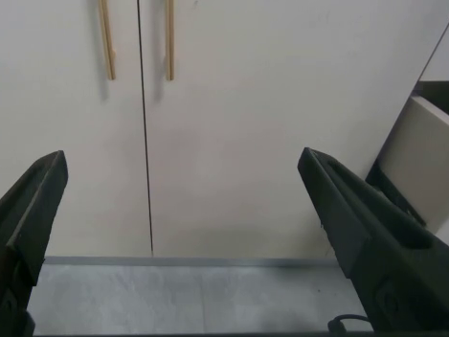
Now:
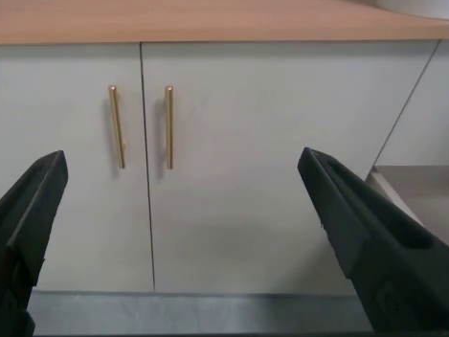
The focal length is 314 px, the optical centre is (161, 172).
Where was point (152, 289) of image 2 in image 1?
[150, 254]
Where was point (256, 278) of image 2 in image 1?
[267, 239]
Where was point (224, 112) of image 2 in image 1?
[236, 0]
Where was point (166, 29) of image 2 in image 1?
out of view
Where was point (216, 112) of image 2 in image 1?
[227, 0]
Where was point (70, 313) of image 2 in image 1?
[58, 284]
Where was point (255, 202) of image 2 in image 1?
[270, 135]
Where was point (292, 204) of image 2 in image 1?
[314, 138]
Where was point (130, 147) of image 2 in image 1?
[121, 54]
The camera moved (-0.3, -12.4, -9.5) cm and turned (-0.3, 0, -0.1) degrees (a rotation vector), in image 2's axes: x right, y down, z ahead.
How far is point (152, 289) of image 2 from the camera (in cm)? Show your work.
In image 1: (150, 254)
Lens distortion: small
With the camera's turn undone = (150, 254) rotated by (0.3, 0, 0.1) degrees = (150, 252)
Disparity in y = 252 - 289 = -37 px
Pixels from centre = 252 - 172 = 80 px
Depth = (focal length * move down - pixels from centre * move ahead) / disparity = (314 * (-12.4) - 80 * (-9.5)) / (-37) = (-3893.6 - (-760)) / (-37) = -3133.6 / (-37) = 84.7 cm
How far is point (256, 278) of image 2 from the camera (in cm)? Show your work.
In image 1: (267, 239)
Lens distortion: small
With the camera's turn undone = (267, 239) rotated by (0.3, 0, 0.1) degrees = (267, 237)
Disparity in y = 237 - 278 = -41 px
Pixels from centre = 237 - 172 = 65 px
Depth = (focal length * move down - pixels from centre * move ahead) / disparity = (314 * (-12.4) - 65 * (-9.5)) / (-41) = (-3893.6 - (-617.5)) / (-41) = -3276.1 / (-41) = 79.9 cm
